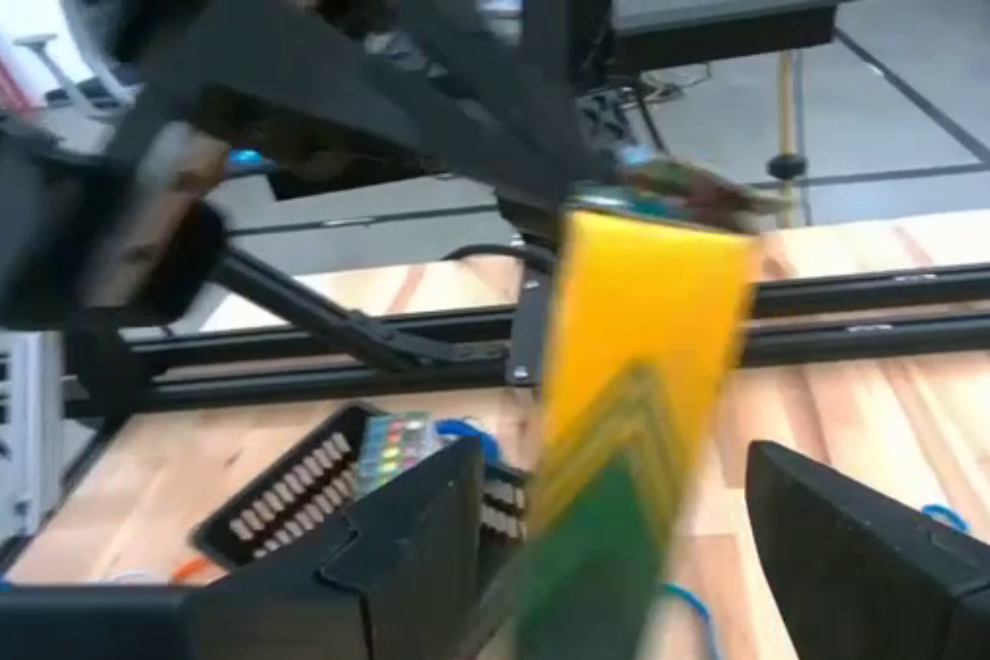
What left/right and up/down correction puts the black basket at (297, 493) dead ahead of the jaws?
Slide 6.3 inches left and 5.5 inches down.
